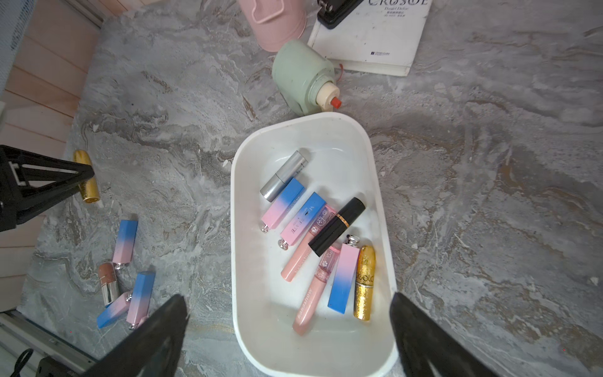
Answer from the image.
Give me the range from the camera to the point at [285, 266]. Report lengths in centimetres. Leave out the unit. Answer: 28.5
What depth would a depth sensor at the camera report for the point at [201, 350]? Report lengths in centimetres. Leave out the unit. Answer: 30.4
Can you estimate how far the point at [536, 161] is from the point at [246, 262]? Report lengths in centimetres. Leave out the unit. Answer: 33.4
Out of the point at [536, 161] and the point at [166, 202], which one is the farther away? Answer: point at [166, 202]
Judge whether the point at [455, 31] lies more than 10 centimetres away from the camera. Reply YES or NO. Answer: YES
Give me the range from the camera to the point at [426, 145]. Report lengths in centimetres. Leave out the unit. Answer: 25.9
How far from the point at [285, 266] is the point at [201, 350]? Report lengths in centimetres. Leave out the unit. Answer: 17.0
